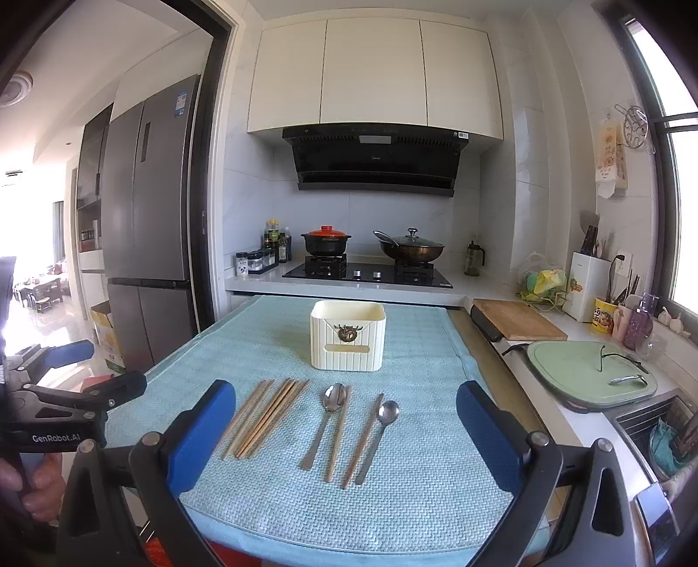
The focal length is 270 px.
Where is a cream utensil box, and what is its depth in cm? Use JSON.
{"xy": [347, 331], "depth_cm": 55.2}
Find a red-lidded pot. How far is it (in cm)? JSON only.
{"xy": [326, 240], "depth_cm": 123.7}
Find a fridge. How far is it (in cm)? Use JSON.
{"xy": [146, 154], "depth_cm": 92.9}
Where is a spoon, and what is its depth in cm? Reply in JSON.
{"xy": [388, 412], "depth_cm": 42.9}
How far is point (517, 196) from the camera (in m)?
0.899
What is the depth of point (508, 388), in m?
0.498
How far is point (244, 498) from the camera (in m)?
0.257
